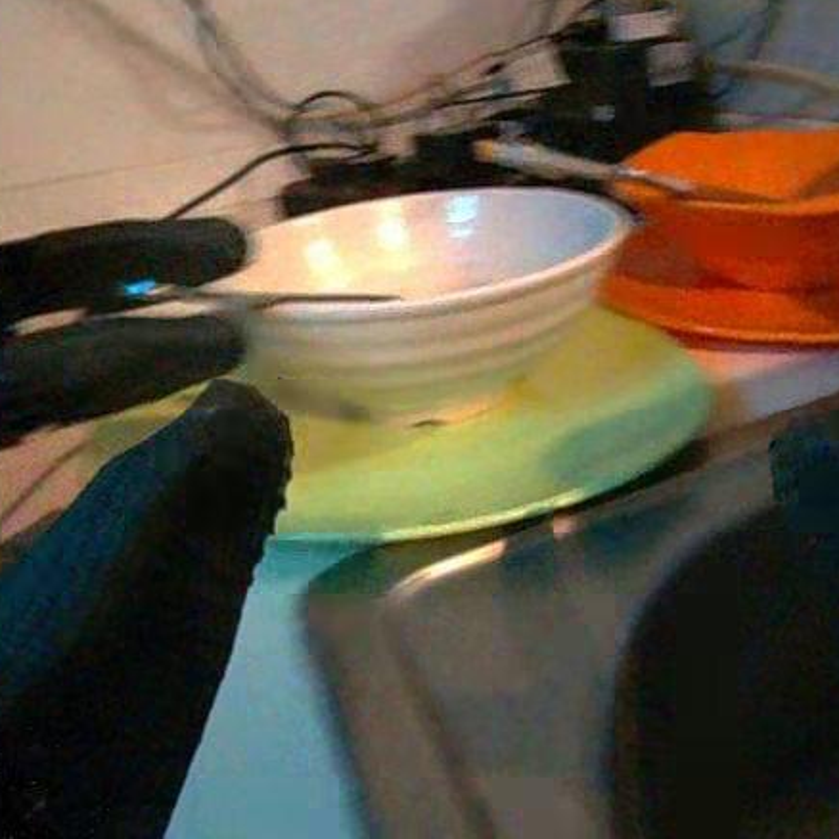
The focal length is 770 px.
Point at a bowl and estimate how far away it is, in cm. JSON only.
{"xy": [502, 317], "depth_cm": 23.8}
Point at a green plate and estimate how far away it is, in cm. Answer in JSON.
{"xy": [617, 397], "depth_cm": 29.1}
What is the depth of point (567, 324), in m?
0.27
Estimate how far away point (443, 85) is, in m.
0.81
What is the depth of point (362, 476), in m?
0.26
